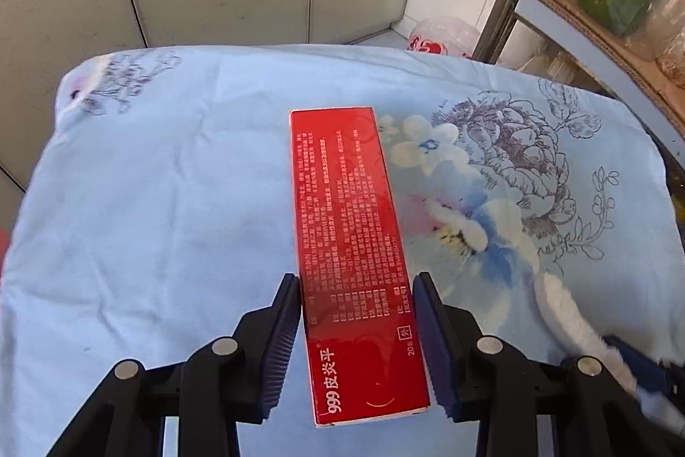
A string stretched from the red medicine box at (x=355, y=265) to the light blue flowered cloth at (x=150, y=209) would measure thirteen centimetres.
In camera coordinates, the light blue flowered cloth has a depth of seventeen centimetres.
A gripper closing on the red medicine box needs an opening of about four centimetres.
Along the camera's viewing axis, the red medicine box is thirteen centimetres out.
